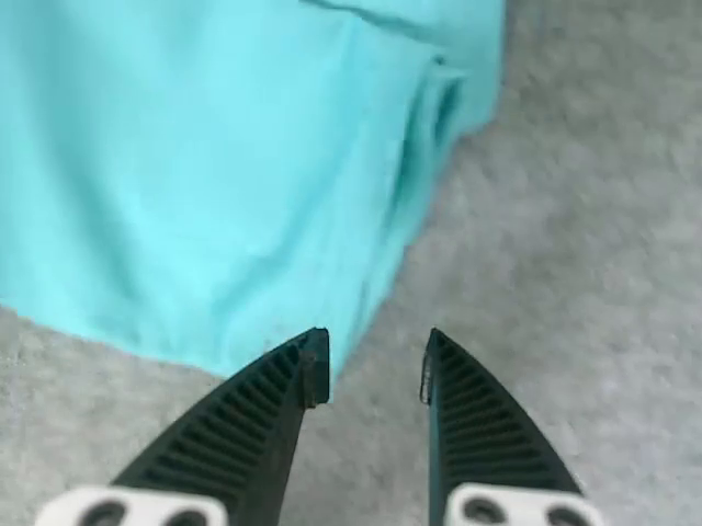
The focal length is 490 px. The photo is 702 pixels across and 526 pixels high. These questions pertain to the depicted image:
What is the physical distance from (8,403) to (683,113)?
0.322m

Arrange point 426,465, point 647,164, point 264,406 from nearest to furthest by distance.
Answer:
point 264,406 < point 647,164 < point 426,465

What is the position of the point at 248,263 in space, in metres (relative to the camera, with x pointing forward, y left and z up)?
(0.207, 0.048, 0.000)

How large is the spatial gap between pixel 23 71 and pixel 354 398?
0.615ft

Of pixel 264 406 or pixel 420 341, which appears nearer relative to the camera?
pixel 264 406

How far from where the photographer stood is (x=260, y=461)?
8.8 centimetres

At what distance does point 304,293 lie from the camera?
0.213 meters

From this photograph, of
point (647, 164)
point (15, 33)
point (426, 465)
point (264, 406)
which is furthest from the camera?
point (426, 465)

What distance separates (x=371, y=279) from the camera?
0.211m

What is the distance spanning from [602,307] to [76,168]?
224mm

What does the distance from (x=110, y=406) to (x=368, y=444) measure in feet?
0.411

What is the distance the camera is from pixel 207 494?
80 millimetres

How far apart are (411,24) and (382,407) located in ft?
0.542

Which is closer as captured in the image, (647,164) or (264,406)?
(264,406)

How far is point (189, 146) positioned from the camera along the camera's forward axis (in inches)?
7.52

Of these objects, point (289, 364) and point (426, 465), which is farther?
point (426, 465)

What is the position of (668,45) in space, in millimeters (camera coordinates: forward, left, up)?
(181, -112, 80)

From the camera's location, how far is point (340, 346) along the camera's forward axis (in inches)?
8.83

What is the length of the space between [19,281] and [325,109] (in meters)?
0.141

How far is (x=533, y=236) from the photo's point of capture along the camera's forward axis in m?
0.206

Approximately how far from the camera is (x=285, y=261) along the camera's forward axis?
0.207 m

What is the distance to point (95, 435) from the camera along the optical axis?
24.3 cm

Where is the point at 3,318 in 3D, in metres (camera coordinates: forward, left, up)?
(0.220, 0.160, -0.024)
